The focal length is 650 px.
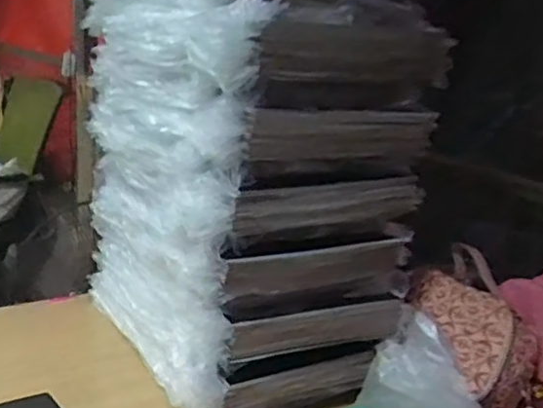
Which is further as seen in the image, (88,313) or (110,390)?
(88,313)

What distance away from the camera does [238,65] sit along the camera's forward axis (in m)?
0.67

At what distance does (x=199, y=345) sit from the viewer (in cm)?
78.0

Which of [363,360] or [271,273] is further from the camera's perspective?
[363,360]

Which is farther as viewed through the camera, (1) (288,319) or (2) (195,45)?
(1) (288,319)

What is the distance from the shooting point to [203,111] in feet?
2.43

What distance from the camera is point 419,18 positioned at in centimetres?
80.0

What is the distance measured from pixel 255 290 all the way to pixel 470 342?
33.3 cm

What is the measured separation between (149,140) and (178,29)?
0.16m

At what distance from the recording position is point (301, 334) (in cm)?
84.5

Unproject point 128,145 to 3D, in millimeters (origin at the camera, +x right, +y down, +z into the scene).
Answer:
(-209, -85, 930)

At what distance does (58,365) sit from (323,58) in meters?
0.61

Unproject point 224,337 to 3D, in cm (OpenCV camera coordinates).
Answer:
(-5.6, 16.0, 76.2)

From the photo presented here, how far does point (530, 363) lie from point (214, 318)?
441mm

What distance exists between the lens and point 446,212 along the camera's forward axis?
138.3cm

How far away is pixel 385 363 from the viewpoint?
0.91m

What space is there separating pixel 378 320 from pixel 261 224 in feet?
0.90

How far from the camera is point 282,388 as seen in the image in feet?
2.75

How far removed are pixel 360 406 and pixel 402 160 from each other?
322 millimetres

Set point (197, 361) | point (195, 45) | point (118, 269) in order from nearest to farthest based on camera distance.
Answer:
point (195, 45) → point (197, 361) → point (118, 269)

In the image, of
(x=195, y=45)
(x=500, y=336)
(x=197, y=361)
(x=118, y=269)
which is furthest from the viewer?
(x=118, y=269)

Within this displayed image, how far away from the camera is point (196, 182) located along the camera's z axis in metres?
0.73

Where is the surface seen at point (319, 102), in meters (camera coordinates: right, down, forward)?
(0.055, -0.119, 0.782)
